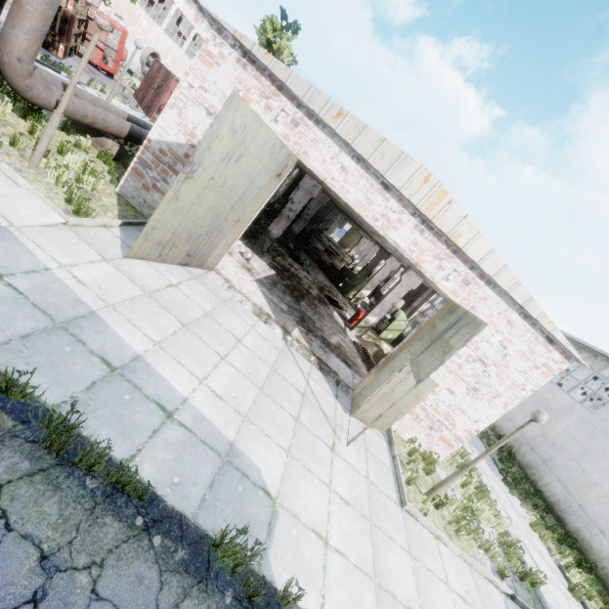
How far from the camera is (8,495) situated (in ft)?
8.91

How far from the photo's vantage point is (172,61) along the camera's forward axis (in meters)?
35.4

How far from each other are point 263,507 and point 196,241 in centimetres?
588

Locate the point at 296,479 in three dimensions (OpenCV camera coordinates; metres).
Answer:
(-0.13, 2.93, 5.22)

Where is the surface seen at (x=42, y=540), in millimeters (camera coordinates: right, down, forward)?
(-2227, 2004, 2649)

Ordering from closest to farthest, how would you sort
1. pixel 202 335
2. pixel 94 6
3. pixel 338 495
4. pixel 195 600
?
pixel 195 600 → pixel 338 495 → pixel 202 335 → pixel 94 6

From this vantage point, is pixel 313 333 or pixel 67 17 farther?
pixel 67 17

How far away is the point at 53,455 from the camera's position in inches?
124

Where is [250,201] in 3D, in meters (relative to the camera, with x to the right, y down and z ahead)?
(-1.37, -2.61, 7.99)

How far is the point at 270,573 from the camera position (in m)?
3.74

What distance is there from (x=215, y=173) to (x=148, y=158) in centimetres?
343

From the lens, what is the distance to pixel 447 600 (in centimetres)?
550

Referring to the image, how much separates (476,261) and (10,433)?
8992 millimetres

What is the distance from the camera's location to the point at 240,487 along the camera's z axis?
437 centimetres

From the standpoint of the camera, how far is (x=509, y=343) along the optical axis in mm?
8513

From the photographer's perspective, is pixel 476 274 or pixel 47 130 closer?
pixel 47 130

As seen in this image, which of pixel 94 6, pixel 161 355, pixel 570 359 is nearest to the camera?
pixel 161 355

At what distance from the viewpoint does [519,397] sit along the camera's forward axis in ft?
29.0

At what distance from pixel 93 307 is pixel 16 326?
3.80 ft

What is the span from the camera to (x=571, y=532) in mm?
14037

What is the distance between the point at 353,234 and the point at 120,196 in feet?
160

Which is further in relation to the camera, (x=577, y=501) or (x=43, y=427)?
(x=577, y=501)

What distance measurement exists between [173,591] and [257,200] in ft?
24.6
